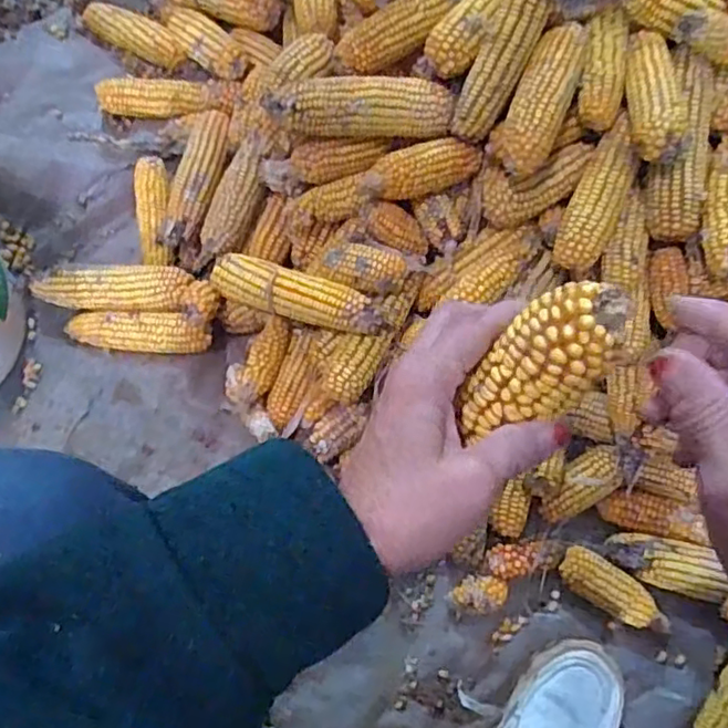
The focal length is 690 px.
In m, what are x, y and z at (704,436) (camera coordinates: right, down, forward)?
(0.121, 0.026, 0.246)

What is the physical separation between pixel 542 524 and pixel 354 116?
1.468 ft

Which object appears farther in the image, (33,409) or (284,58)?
(33,409)

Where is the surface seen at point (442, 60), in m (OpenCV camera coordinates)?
(0.073, -0.282, 0.641)

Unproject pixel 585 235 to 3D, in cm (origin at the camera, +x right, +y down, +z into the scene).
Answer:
(20.6, -12.0, 64.0)

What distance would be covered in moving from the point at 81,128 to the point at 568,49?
550 millimetres

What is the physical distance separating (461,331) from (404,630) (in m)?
0.495

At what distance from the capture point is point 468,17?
630mm

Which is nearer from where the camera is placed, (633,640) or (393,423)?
(393,423)

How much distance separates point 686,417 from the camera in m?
0.252

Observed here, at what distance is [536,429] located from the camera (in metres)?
0.291

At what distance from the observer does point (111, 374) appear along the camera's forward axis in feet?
2.431

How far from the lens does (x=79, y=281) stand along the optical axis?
0.731m

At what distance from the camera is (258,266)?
70.3cm

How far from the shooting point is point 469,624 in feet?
2.263

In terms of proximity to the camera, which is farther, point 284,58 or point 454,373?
point 284,58

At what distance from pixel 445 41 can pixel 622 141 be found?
18.6 centimetres

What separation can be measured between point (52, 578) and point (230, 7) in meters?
0.712

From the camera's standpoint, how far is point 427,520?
0.263 m

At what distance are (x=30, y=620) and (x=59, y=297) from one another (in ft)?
1.760

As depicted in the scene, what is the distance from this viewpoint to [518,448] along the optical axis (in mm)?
283

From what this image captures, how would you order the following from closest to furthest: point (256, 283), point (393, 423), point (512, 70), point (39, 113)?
point (393, 423), point (512, 70), point (256, 283), point (39, 113)

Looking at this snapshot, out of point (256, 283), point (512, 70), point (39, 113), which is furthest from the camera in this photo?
point (39, 113)
